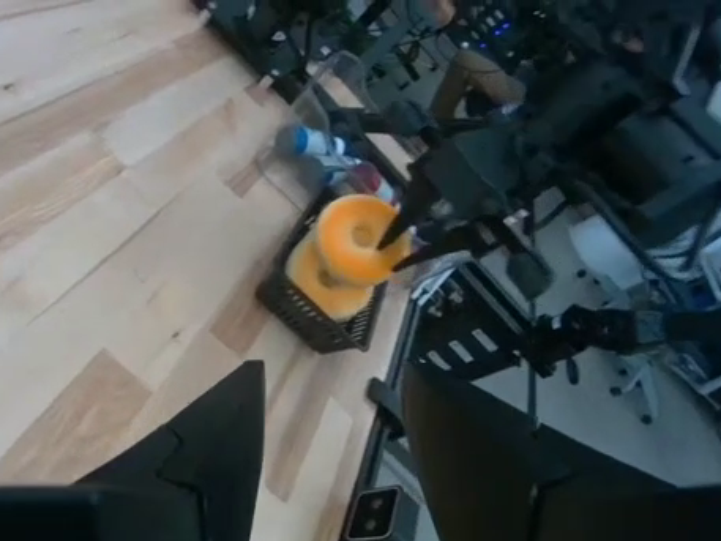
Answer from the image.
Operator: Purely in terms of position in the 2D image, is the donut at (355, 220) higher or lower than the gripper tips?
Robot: Higher.
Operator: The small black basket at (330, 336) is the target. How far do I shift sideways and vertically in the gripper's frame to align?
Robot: Right: 2.1 centimeters, down: 13.7 centimeters.
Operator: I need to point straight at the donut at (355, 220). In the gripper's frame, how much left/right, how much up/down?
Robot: Right: 4.2 centimeters, down: 3.9 centimeters.
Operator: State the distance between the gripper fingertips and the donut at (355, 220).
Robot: 34.1 centimeters.
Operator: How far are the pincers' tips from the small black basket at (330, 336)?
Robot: 34.2 centimeters.
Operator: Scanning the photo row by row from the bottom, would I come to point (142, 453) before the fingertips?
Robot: Yes.
